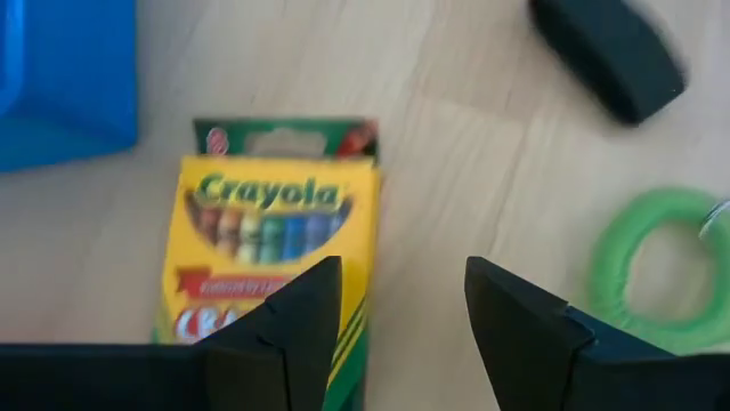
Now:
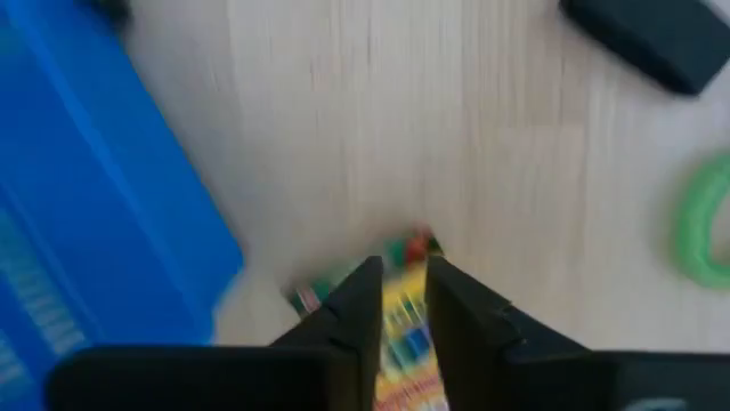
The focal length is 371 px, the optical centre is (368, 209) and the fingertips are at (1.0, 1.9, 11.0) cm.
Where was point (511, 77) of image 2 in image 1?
[467, 60]
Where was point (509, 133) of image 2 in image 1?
[450, 107]
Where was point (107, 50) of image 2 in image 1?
out of view
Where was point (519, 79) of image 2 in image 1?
[474, 65]
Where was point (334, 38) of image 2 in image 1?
out of view
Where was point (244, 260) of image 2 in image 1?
[140, 139]
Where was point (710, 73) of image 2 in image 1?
[656, 107]
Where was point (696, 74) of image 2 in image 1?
[643, 102]
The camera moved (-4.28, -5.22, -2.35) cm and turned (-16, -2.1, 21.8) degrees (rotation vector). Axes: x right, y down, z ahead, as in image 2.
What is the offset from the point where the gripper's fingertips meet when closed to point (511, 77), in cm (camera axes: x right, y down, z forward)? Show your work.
Match in image 1: (467, 60)
Lens distortion: small
Without the rotation = (467, 60) rotated by (16, 2.1, -21.8) degrees = (404, -116)
Disparity in y = -116 - 77 = -193 px
Pixels from centre = -116 - 209 = -325 px
Depth = (focal length * move down - pixels from centre * move ahead) / disparity = (371 * (-5.22) - (-325) * (-2.35)) / (-193) = (-1936.62 - 763.75) / (-193) = -2700.37 / (-193) = 14.0 cm
Right of the camera = (x - centre x) * depth / focal length = (511 - 368) * 14.0 / 371 = 5.4 cm
Down from the camera = (y - centre y) * depth / focal length = (77 - 209) * 14.0 / 371 = -5.0 cm
Offset = (right, down, depth) - fingertips = (5.4, -5.0, 14.0) - (1.0, 1.9, 11.0) = (4.4, -6.9, 3.0) cm
Between the fingers? no
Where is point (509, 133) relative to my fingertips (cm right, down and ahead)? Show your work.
Match in image 1: (450, 107)
Lens distortion: small
Without the rotation = (450, 107) rotated by (16, 2.1, -21.8) degrees = (405, -47)
Disparity in y = -47 - 133 = -180 px
Pixels from centre = -47 - 209 = -256 px
Depth = (focal length * move down - pixels from centre * move ahead) / disparity = (371 * (-5.22) - (-256) * (-2.35)) / (-180) = (-1936.62 - 601.6) / (-180) = -2538.22 / (-180) = 14.1 cm
Right of the camera = (x - centre x) * depth / focal length = (509 - 368) * 14.1 / 371 = 5.4 cm
Down from the camera = (y - centre y) * depth / focal length = (133 - 209) * 14.1 / 371 = -2.9 cm
Offset = (right, down, depth) - fingertips = (5.4, -2.9, 14.1) - (1.0, 1.9, 11.0) = (4.4, -4.8, 3.1) cm
Between the fingers? no
